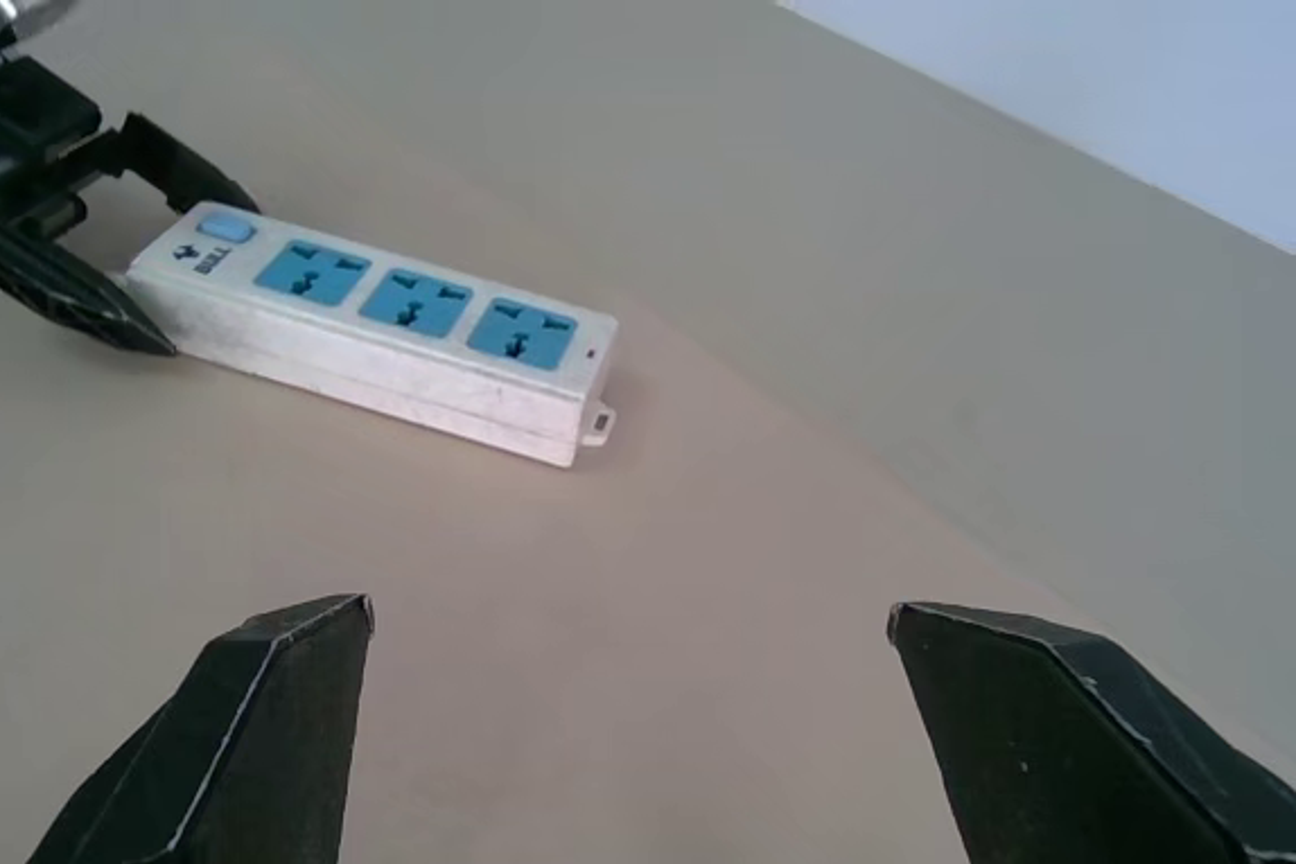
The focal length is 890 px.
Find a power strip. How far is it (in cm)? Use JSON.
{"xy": [335, 316], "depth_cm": 31.7}
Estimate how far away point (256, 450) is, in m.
0.318
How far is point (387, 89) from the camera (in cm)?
51.5
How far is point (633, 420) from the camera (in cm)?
36.5
